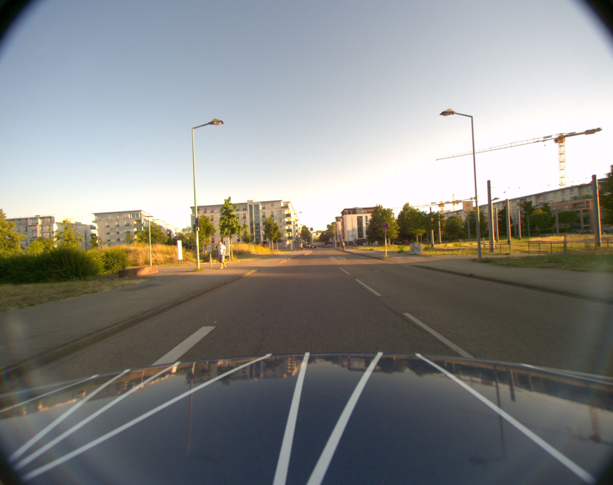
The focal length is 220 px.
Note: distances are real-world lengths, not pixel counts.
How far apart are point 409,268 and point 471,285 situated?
505 cm

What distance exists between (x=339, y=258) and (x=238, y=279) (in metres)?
15.1

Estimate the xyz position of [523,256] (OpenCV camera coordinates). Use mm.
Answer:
(15446, 817, 15428)

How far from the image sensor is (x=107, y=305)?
5968 millimetres

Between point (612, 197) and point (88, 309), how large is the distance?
38.9 m

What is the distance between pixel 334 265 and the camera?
15.7m

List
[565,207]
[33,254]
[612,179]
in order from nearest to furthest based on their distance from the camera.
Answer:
[33,254], [612,179], [565,207]

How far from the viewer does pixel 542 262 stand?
10919 mm

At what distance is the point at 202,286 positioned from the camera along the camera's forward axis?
27.5 feet

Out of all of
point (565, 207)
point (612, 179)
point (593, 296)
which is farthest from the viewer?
point (565, 207)

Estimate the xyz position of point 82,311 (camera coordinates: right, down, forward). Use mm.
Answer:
(-5756, 1688, 5498)

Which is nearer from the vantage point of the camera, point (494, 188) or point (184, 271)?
point (184, 271)

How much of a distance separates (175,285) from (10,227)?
29652 millimetres

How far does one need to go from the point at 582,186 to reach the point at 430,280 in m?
113

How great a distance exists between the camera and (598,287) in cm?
623

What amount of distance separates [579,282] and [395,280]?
5.51 metres

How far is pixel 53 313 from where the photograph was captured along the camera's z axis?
5.38 metres

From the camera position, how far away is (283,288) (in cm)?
820

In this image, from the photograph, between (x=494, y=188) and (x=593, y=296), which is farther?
(x=494, y=188)

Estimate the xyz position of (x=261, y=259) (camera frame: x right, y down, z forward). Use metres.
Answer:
(-4.71, 1.52, 21.87)

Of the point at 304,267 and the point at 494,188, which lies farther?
the point at 494,188

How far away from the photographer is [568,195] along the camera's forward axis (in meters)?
77.2

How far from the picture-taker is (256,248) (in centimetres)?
4105
